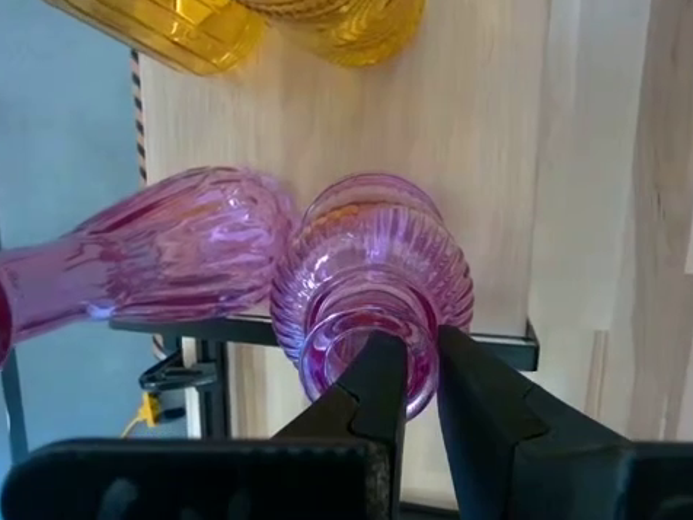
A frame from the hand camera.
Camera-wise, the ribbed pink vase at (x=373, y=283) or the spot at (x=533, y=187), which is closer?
The ribbed pink vase at (x=373, y=283).
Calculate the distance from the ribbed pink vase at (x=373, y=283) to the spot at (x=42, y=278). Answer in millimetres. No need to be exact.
About 86 millimetres.
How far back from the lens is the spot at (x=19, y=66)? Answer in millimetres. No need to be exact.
About 1490 millimetres.
